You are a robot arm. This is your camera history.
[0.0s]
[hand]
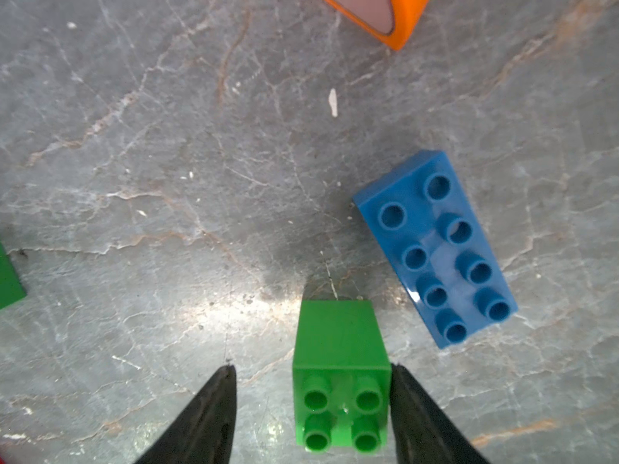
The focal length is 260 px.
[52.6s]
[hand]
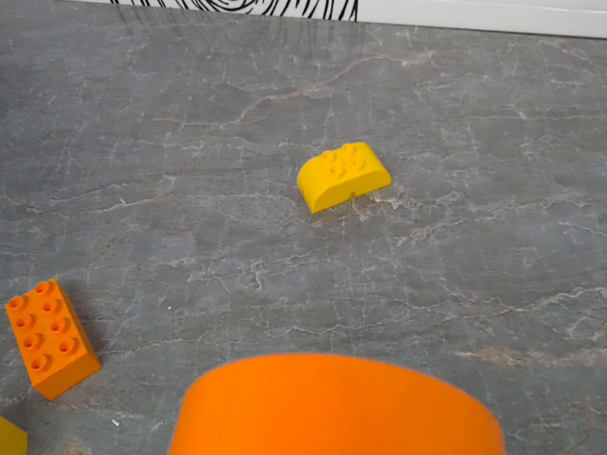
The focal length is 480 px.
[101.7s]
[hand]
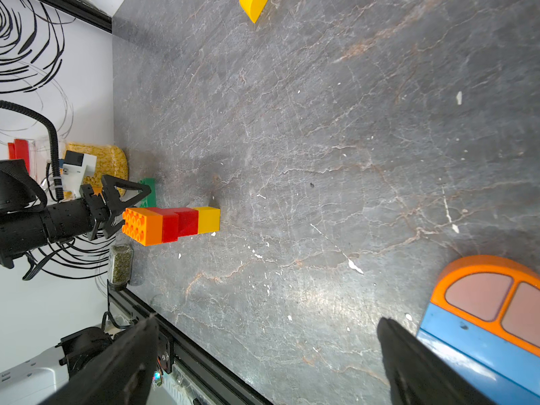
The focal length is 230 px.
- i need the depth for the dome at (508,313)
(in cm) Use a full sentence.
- The dome at (508,313) sits 13 cm from the camera.
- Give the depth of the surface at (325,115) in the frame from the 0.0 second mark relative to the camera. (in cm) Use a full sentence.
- The surface at (325,115) in the frame from the 0.0 second mark appears at a camera distance of 10 cm.
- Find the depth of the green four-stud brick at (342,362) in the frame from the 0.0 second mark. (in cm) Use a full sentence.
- From the look of it, the green four-stud brick at (342,362) in the frame from the 0.0 second mark is 9 cm from the camera.
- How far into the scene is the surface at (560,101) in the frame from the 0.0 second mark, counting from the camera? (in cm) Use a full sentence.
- From the lens, the surface at (560,101) in the frame from the 0.0 second mark is about 9 cm away.
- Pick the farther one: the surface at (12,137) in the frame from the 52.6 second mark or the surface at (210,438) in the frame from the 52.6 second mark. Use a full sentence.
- Between the surface at (210,438) in the frame from the 52.6 second mark and the surface at (12,137) in the frame from the 52.6 second mark, the one that lies farther from the camera is the surface at (12,137) in the frame from the 52.6 second mark.
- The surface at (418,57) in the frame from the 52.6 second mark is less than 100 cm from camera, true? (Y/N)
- Y
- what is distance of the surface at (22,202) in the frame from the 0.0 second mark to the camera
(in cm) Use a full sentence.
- The image puts the surface at (22,202) in the frame from the 0.0 second mark at a depth of 11 cm.
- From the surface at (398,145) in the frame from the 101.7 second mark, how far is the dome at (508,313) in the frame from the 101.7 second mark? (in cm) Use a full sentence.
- The direct distance between the surface at (398,145) in the frame from the 101.7 second mark and the dome at (508,313) in the frame from the 101.7 second mark works out to 12 cm.
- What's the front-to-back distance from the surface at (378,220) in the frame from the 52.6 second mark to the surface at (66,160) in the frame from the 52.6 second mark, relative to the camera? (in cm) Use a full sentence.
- Subtracting the depth of the surface at (378,220) in the frame from the 52.6 second mark from that of the surface at (66,160) in the frame from the 52.6 second mark gives 8 cm.
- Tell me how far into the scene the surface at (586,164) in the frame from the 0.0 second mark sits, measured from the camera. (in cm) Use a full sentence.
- The surface at (586,164) in the frame from the 0.0 second mark lies at roughly 10 cm from the camera.
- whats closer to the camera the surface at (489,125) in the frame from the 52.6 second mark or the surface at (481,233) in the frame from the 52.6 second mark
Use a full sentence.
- In the depth comparison of the surface at (489,125) in the frame from the 52.6 second mark and the surface at (481,233) in the frame from the 52.6 second mark, the closer one is the surface at (481,233) in the frame from the 52.6 second mark.
